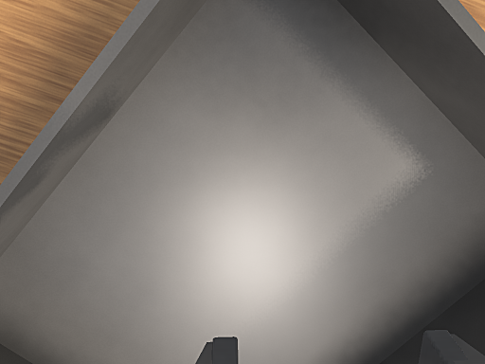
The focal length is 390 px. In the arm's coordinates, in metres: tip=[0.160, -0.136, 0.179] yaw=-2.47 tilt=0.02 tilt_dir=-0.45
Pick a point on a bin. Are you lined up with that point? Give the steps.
Bin: pixel (255, 189)
Where the gripper would land: (281, 200)
Gap right in the picture ≈ -0.017 m
Gap up in the picture ≈ 0.008 m
Picture right, in the arm's axes = (cos(yaw), sin(yaw)) = (cos(-2.47), sin(-2.47)) = (-0.783, -0.622)
Picture up, in the arm's axes = (-sin(yaw), cos(yaw)) = (0.622, -0.783)
Move = gap right × picture right + gap up × picture up = -0.017 × (-0.783, -0.622) + 0.008 × (0.622, -0.783) = (0.018, 0.004) m
Target = tip + move = (0.160, -0.136) + (0.018, 0.004) = (0.178, -0.132) m
Distance to move = √(0.018² + 0.004²) = 0.018 m
Lined up (within 0.02 m)? 0.018 < 0.02, so yes
